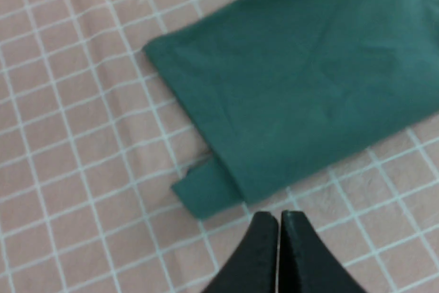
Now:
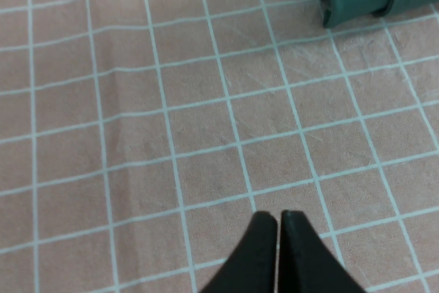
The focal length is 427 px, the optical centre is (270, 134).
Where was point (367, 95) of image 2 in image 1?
[377, 231]
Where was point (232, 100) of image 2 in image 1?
hidden
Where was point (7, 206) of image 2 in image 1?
out of view
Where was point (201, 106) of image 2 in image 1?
hidden
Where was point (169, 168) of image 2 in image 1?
out of view
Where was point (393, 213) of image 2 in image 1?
out of view
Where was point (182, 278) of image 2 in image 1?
out of view
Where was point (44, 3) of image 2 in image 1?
[103, 191]
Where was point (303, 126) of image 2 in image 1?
hidden
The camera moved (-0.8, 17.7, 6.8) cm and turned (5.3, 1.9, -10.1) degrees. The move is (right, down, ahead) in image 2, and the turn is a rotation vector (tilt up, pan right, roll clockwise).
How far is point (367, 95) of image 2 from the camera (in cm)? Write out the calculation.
Match in image 1: (377, 231)
Lens distortion: small
Corrected for the turn = (377, 231) rotated by (-5.3, -1.9, 10.1) degrees = (342, 289)
Parallax in y = 289 - 95 = 194 px
Pixels from centre = 289 - 134 = 155 px
Depth = (focal length * move down - pixels from centre * move ahead) / parallax = (427 * 17.7 - 155 * 6.8) / 194 = (7557.9 - 1054) / 194 = 6503.9 / 194 = 33.5 cm
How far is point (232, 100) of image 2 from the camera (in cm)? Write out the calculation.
Match in image 1: hidden, so can't triangulate
Depth by eye ≈ 33.2 cm
